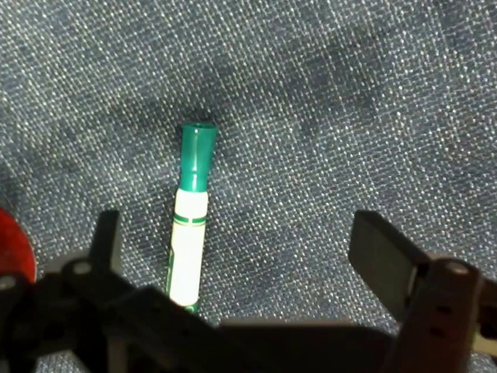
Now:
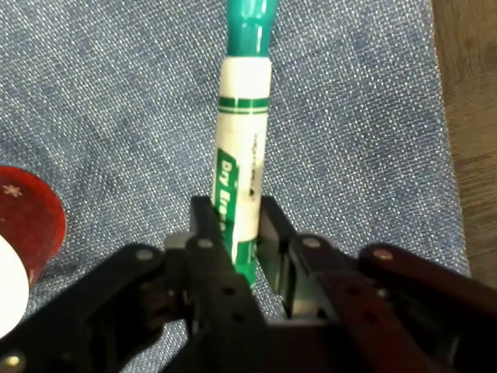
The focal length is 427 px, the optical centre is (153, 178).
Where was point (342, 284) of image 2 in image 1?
on the gripper
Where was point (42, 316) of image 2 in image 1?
on the gripper
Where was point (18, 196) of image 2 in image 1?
out of view
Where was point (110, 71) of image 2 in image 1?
[98, 56]
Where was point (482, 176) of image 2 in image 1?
out of view
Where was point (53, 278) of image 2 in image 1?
hidden
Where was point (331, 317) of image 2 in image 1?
on the gripper
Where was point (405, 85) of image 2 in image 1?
out of view
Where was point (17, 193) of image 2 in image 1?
out of view
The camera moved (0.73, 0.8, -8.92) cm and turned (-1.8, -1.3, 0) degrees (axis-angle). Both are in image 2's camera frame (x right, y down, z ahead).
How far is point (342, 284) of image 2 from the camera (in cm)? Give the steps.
Same point in image 1: it moves with the camera, so can't triangulate
Estimated depth ≈ 10.0 cm
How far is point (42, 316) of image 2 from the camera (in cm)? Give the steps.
Same point in image 1: it moves with the camera, so can't triangulate
Estimated depth ≈ 9.5 cm
